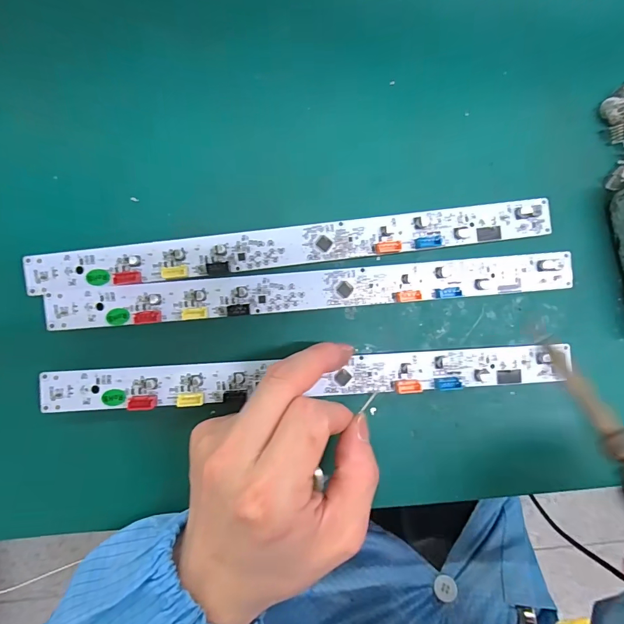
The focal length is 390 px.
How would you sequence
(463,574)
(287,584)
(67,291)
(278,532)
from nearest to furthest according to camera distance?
(278,532) → (287,584) → (67,291) → (463,574)

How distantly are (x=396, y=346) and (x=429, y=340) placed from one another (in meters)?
0.020

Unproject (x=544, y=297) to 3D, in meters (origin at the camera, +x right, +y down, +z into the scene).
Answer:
(0.141, -0.009, 0.235)

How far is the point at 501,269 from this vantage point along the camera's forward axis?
0.222m

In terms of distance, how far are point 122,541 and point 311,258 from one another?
18.1cm

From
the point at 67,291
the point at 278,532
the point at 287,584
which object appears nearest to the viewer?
the point at 278,532

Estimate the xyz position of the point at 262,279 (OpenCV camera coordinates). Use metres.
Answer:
(-0.027, -0.018, 0.214)

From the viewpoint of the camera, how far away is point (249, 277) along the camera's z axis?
0.213 meters

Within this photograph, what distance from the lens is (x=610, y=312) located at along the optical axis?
0.239m

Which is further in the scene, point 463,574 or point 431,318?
point 463,574

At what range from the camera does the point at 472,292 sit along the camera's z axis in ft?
0.726

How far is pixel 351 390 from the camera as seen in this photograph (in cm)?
21.5

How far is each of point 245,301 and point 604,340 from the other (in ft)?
0.718

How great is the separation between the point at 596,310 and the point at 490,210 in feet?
0.308

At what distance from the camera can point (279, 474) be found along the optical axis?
15.2 cm

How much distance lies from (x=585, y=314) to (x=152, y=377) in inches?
10.11

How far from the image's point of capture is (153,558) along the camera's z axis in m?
0.184

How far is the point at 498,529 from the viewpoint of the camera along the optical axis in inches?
15.53

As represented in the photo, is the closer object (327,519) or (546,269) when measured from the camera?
(327,519)

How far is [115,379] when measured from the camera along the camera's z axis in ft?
0.677

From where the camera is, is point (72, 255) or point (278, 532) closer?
point (278, 532)

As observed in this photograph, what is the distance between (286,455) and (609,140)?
268 millimetres

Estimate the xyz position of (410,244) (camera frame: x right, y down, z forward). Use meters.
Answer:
(0.056, -0.039, 0.220)
